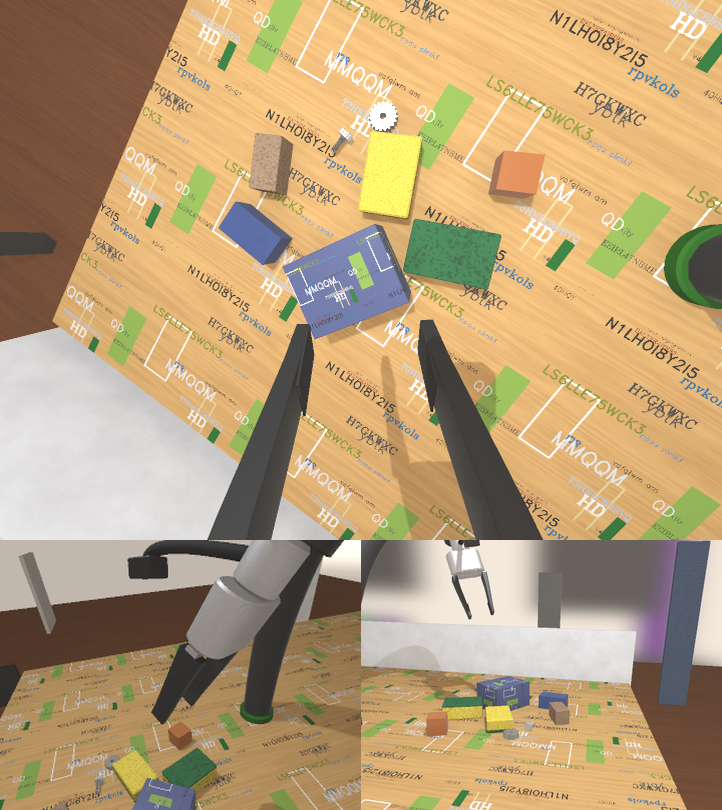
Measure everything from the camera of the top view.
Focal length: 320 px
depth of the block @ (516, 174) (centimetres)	33.5
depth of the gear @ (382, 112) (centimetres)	38.2
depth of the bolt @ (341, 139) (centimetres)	39.4
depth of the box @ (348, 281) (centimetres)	35.0
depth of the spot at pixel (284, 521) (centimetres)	47.8
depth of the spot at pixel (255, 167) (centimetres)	39.4
